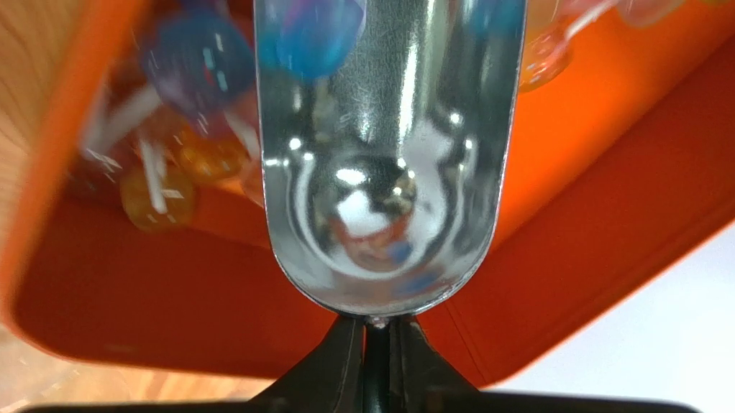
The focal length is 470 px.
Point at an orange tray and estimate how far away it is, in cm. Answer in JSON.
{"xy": [685, 117], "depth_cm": 18.9}
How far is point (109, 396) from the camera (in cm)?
26.7
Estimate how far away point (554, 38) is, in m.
0.152
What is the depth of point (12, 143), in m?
0.116
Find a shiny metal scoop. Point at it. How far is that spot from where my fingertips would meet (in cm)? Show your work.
Where the fingertips would meet: pixel (371, 310), depth ≈ 14.9 cm
Shiny metal scoop: pixel (384, 133), depth ≈ 10.8 cm
Ahead = object depth - fingertip depth = 10.8 - 14.9 = -4.1 cm
Right of the fingertips ≈ 0.3 cm
Down from the fingertips ≈ -4.6 cm
Distance = sqrt(ahead^2 + right^2 + down^2) = sqrt((-4.1)^2 + 0.3^2 + (-4.6)^2) = 6.2 cm
